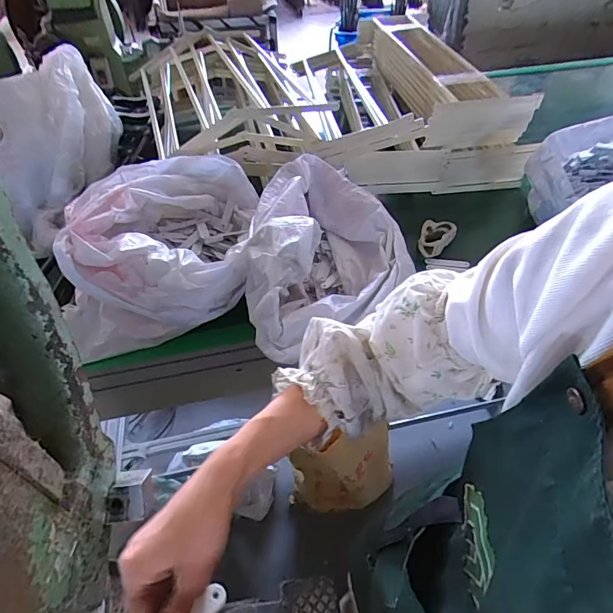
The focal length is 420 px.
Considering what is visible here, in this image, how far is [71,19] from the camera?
159.2cm

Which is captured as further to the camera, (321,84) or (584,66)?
(584,66)

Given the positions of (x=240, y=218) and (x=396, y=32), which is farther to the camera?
(x=396, y=32)

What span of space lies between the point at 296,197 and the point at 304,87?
0.95 metres

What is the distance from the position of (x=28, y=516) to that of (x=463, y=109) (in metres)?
0.96

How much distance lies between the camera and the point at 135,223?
851 mm

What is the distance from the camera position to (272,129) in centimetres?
90.5

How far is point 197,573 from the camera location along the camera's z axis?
0.963ft

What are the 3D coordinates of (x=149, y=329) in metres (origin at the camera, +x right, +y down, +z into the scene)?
(-0.274, 0.040, 0.724)

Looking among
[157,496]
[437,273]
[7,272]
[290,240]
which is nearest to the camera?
[7,272]

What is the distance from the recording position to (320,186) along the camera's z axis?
850 millimetres

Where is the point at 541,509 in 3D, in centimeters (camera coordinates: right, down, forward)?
(11.8, 10.2, 20.8)

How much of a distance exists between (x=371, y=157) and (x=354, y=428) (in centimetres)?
74.0

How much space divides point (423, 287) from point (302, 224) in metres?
0.35

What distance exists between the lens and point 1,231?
0.16 meters

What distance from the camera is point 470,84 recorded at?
37.94 inches

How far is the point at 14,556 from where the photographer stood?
0.14m

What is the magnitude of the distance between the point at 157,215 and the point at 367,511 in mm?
1080

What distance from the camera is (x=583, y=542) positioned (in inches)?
6.51

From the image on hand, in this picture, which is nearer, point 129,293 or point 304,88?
point 129,293

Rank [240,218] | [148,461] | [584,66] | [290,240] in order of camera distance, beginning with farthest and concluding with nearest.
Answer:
[584,66] → [148,461] → [240,218] → [290,240]

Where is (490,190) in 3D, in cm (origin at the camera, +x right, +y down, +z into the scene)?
(47.3, -29.9, 106.6)

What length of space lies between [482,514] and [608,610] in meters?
0.14
